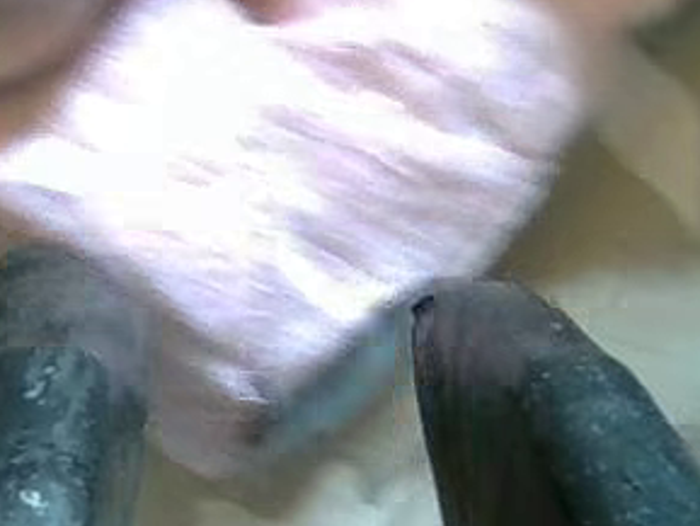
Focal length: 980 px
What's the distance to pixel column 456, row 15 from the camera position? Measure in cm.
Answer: 12.0 cm
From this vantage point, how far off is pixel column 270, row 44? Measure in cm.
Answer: 12.7 cm
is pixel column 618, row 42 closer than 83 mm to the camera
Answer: no
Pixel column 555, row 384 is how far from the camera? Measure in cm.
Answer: 7.4 cm
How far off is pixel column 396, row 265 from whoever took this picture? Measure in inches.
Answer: 5.2 in
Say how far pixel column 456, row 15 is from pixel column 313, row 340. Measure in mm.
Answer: 43 mm
